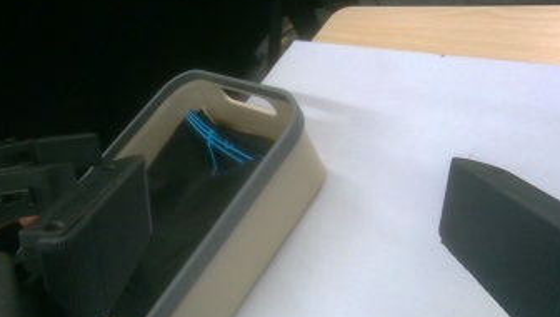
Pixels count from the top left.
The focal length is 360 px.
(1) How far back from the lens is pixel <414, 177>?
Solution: That's 0.302 m.
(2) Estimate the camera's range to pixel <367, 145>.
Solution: Maybe 0.338 m.
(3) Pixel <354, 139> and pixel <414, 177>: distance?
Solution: Somewhere around 0.071 m.
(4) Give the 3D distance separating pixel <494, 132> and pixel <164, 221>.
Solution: It's about 0.301 m.
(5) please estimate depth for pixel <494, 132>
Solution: Around 0.294 m.
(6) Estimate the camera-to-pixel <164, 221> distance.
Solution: Pixel <164, 221> sits about 0.351 m away.
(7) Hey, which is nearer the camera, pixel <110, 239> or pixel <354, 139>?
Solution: pixel <110, 239>
